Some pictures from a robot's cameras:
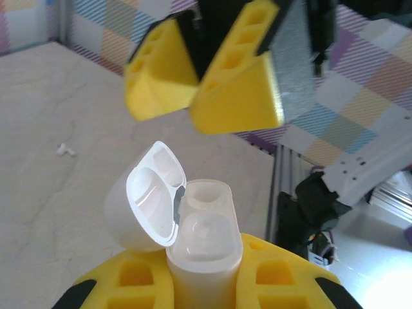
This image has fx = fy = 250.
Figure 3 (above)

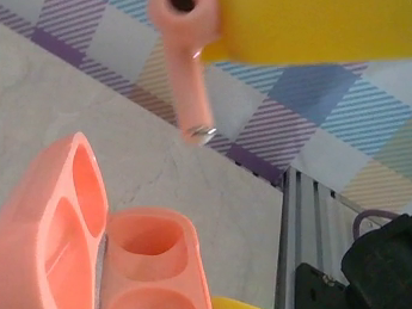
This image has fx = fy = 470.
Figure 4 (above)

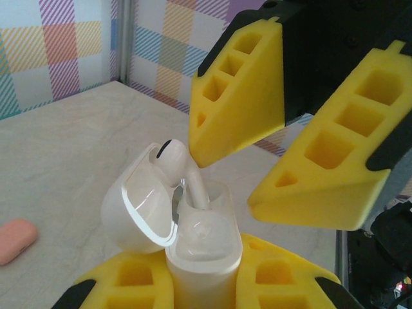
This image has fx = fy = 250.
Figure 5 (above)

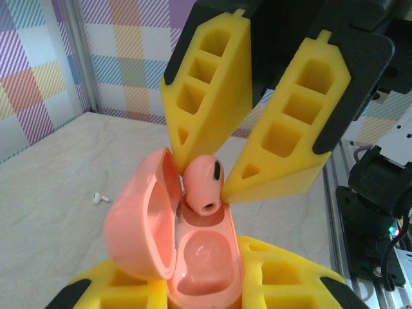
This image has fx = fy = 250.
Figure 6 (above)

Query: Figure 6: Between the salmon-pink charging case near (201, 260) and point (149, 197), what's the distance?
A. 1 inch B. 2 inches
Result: A. 1 inch
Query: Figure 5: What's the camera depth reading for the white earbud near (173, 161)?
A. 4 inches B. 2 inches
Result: A. 4 inches
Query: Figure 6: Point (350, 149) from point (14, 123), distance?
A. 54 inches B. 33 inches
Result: B. 33 inches
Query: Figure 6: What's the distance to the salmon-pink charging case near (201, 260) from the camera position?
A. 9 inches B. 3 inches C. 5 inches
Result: B. 3 inches
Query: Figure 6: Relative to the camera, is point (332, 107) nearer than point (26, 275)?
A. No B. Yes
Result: B. Yes
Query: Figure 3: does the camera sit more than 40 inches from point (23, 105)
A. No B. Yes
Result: A. No
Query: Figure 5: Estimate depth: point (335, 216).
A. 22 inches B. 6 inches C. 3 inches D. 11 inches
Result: C. 3 inches
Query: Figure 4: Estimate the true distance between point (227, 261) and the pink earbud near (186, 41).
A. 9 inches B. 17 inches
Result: B. 17 inches
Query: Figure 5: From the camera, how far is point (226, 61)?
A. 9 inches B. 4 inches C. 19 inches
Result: B. 4 inches
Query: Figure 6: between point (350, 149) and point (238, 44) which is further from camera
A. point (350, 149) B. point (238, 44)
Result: A. point (350, 149)
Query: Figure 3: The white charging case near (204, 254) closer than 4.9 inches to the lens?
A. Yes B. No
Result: A. Yes
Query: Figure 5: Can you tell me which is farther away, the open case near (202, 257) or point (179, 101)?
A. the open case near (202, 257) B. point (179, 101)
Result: B. point (179, 101)
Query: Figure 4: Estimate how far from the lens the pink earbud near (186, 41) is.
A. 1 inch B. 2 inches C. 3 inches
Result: C. 3 inches
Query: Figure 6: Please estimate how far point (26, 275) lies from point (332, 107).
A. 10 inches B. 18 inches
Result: B. 18 inches
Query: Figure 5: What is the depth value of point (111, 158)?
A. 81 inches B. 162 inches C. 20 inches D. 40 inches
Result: C. 20 inches
